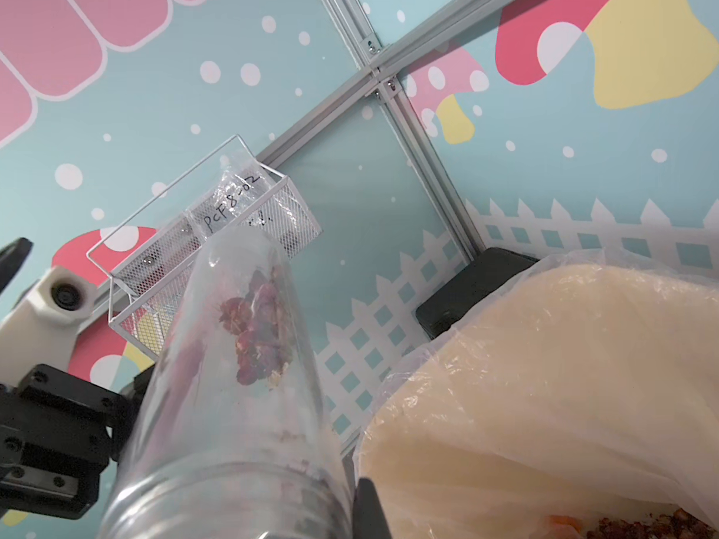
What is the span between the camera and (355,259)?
0.70m

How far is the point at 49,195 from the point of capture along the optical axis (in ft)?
1.65

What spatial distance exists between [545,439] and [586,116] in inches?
13.40

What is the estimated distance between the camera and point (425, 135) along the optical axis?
0.68 m

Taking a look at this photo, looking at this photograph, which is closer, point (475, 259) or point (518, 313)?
point (518, 313)

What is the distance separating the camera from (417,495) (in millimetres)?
242

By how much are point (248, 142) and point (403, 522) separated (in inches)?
20.84

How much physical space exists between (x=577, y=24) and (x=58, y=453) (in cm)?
51.9

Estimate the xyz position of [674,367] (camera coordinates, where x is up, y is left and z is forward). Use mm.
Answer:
(-57, -195, 251)

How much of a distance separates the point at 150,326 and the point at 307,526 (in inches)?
16.83

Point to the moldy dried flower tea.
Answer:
[256,323]

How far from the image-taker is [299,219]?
1.585ft

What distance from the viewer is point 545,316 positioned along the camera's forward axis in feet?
0.89

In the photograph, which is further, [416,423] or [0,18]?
[0,18]

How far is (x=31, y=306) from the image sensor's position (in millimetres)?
251

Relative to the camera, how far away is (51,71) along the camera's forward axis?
0.49m

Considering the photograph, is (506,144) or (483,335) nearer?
(483,335)

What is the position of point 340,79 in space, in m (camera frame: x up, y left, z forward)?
(0.278, 0.031, 0.636)
